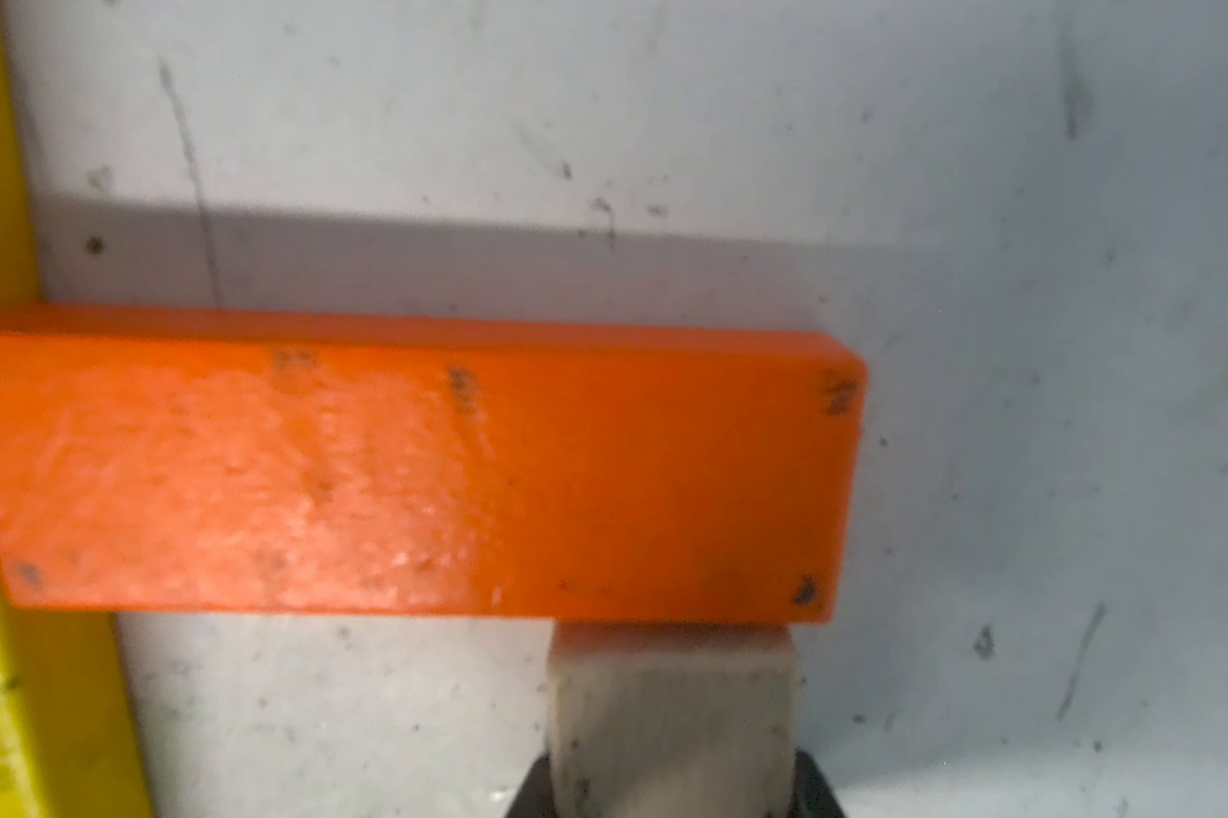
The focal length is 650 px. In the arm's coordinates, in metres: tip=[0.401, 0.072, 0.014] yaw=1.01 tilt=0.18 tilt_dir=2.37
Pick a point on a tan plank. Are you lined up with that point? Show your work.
Tan plank: pixel (674, 715)
Where the gripper would land: (659, 780)
Error right in the image ~ 0.001 m
Error up in the image ~ 0.024 m
Image right, in the arm's axes = (cos(yaw), sin(yaw)) = (cos(1.01), sin(1.01)) = (0.532, 0.847)
Image up, in the arm's axes = (-sin(yaw), cos(yaw)) = (-0.847, 0.532)
Move = error right * image right + error up * image up = 0.001 * (0.532, 0.847) + 0.024 * (-0.847, 0.532) = (-0.020, 0.014) m
Goal = tip + move = (0.401, 0.072) + (-0.020, 0.014) = (0.381, 0.086) m
Length of the move = sqrt((-0.020)**2 + 0.014**2) = 0.024 m
Lined up (within 0.02 m)? 0.024 >= 0.02, so no
